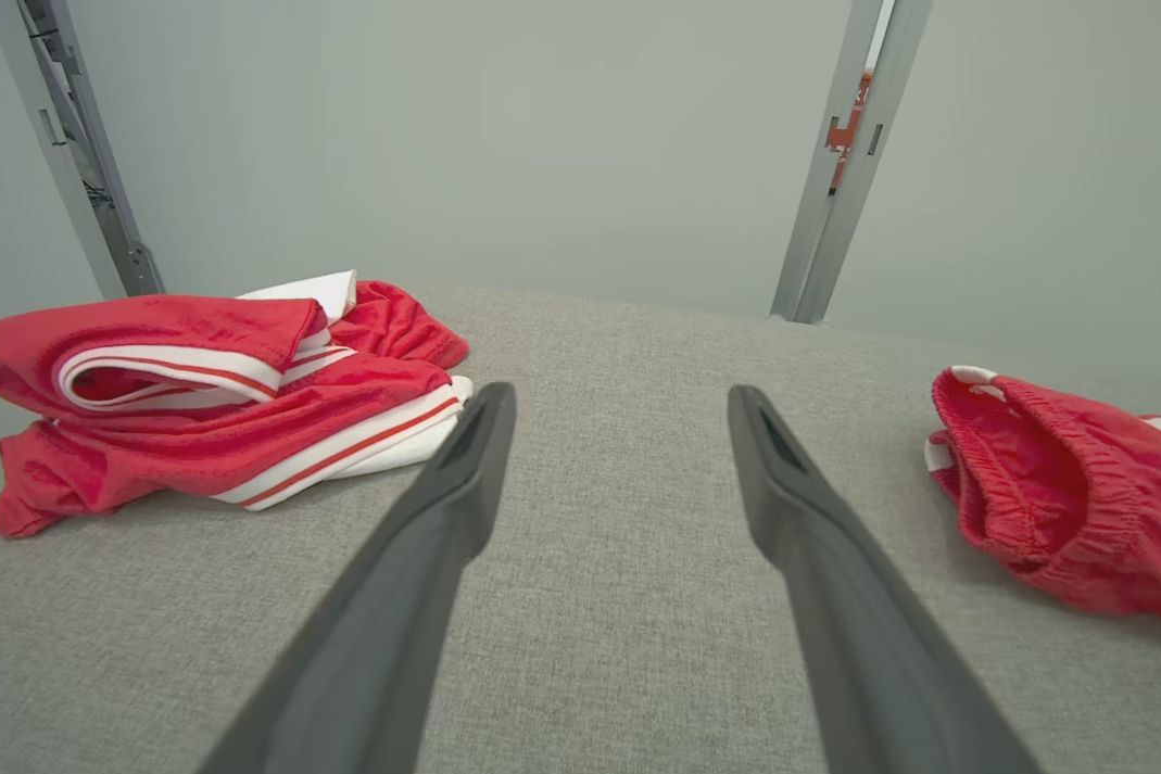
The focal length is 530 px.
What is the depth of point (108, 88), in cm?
66.7
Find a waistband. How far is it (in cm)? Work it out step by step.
Pixel: (1045, 490)
Edge pixels: (928, 453), (1141, 516)
Size in pixels = √((1141 − 928)² + (516 − 453)²) = 222 px
Actual size ≈ 9.2 cm
Depth = focal length × actual size ÷ size in pixels = 530 × 9.2 ÷ 222 = 22.0 cm
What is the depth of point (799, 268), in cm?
70.7
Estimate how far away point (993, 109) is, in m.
0.58
